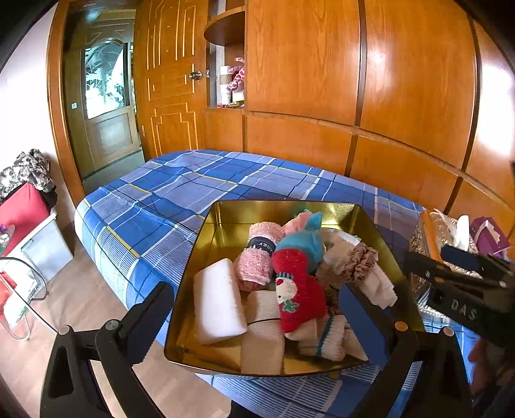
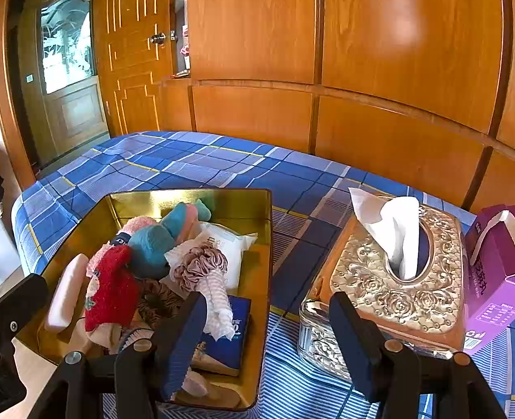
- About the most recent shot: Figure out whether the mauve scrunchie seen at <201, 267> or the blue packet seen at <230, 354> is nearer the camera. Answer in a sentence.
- In the comparison between the blue packet seen at <230, 354> and the mauve scrunchie seen at <201, 267>, the closer to the camera is the blue packet.
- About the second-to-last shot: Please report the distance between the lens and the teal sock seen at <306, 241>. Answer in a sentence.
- The teal sock seen at <306, 241> is at a depth of 9.3 inches.
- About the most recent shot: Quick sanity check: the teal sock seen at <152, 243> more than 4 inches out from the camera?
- Yes.
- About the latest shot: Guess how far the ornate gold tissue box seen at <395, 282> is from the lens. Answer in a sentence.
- The ornate gold tissue box seen at <395, 282> is at a depth of 5.6 inches.
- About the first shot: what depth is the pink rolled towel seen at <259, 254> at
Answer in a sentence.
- The distance from the camera to the pink rolled towel seen at <259, 254> is 10.0 inches.
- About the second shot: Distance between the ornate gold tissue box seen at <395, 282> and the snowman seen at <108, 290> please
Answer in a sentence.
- Measured in 3D, the distance from the ornate gold tissue box seen at <395, 282> to the snowman seen at <108, 290> is 9.1 inches.
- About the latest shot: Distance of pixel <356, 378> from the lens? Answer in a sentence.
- From the look of it, pixel <356, 378> is 2.6 inches from the camera.
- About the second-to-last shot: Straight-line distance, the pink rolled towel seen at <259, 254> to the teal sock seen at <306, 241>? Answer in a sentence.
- The vector from the pink rolled towel seen at <259, 254> to the teal sock seen at <306, 241> has a length of 2.4 inches.
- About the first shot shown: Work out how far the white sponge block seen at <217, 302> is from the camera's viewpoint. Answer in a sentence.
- The white sponge block seen at <217, 302> has a depth from the camera of 7.8 inches.
